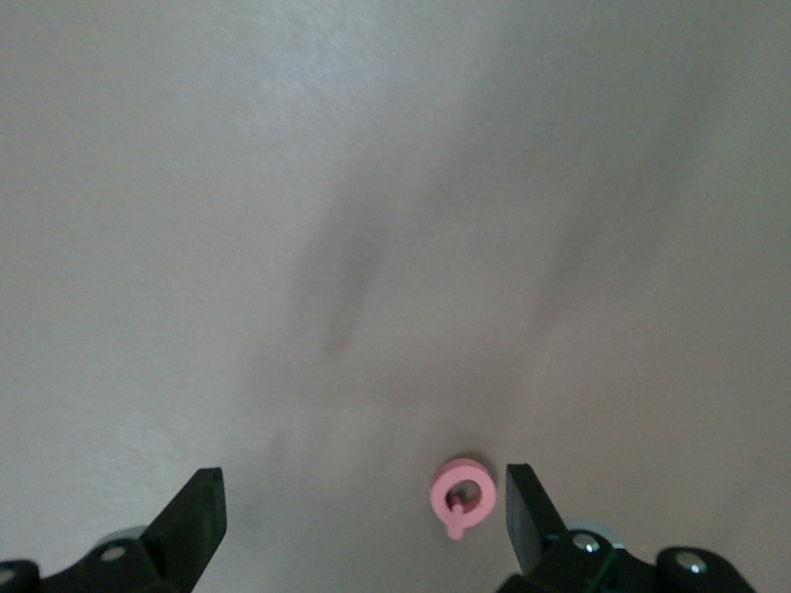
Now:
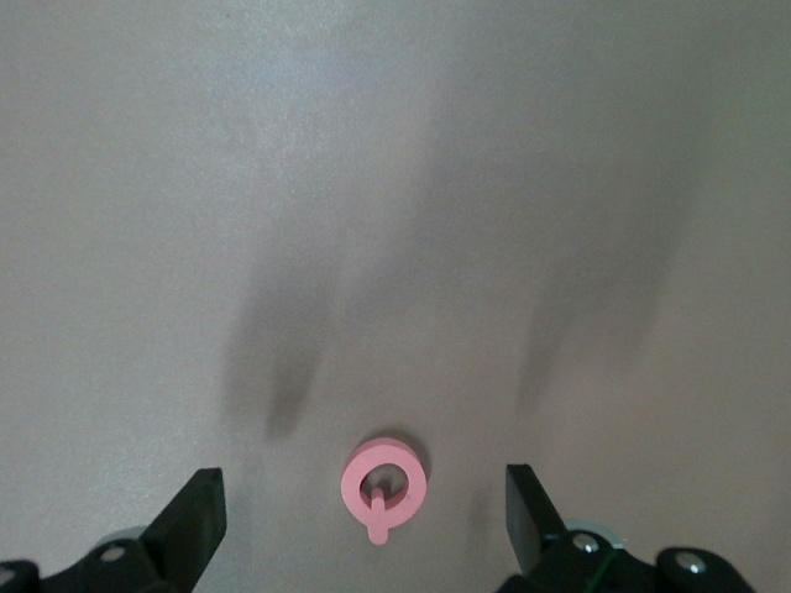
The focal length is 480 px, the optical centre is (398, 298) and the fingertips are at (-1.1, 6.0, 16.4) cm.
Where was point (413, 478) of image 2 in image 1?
[486, 490]
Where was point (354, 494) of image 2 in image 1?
[440, 502]
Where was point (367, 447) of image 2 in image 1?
[451, 467]
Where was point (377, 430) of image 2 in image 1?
[458, 452]
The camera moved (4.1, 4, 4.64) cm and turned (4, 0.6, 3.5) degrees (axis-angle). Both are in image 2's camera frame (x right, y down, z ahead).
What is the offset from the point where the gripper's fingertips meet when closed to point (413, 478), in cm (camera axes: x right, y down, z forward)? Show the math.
Match in image 1: (486, 490)
Lens distortion: small
Corrected for the turn = (486, 490) rotated by (-4, -0.6, -3.5) degrees = (496, 524)
Disparity in x = 496 - 413 = 83 px
Pixels from centre = 496 - 398 = 98 px
Depth = (focal length * move right - pixels from centre * move ahead) / disparity = (480 * 4.1 - 98 * 4.64) / 83 = (1968 - 454.72) / 83 = 1513.28 / 83 = 18.2 cm
Right of the camera = (x - centre x) * depth / focal length = (413 - 398) * 18.2 / 480 = 0.6 cm
Down from the camera = (y - centre y) * depth / focal length = (478 - 298) * 18.2 / 480 = 6.8 cm
From the fingertips = (right, down, depth) - fingertips = (0.6, 6.8, 18.2) - (-1.1, 6.0, 16.4) = (1.7, 0.8, 1.8) cm
Is that point where the fingertips would close? no
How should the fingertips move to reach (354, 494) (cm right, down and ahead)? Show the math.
Match in image 1: (440, 502)
Lens distortion: small
Corrected for the turn = (440, 502) rotated by (-4, -0.6, -3.5) degrees = (450, 540)
Disparity in x = 450 - 354 = 96 px
Pixels from centre = 450 - 398 = 52 px
Depth = (focal length * move right - pixels from centre * move ahead) / disparity = (480 * 4.1 - 52 * 4.64) / 96 = (1968 - 241.28) / 96 = 1726.72 / 96 = 18.0 cm
Right of the camera = (x - centre x) * depth / focal length = (354 - 398) * 18.0 / 480 = -1.6 cm
Down from the camera = (y - centre y) * depth / focal length = (494 - 298) * 18.0 / 480 = 7.3 cm
From the fingertips = (right, down, depth) - fingertips = (-1.6, 7.3, 18.0) - (-1.1, 6.0, 16.4) = (-0.5, 1.3, 1.6) cm
Is that point where the fingertips would close? maybe
